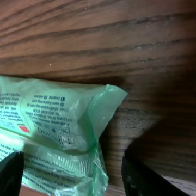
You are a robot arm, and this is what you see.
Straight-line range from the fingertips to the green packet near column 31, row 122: 0.03 metres.
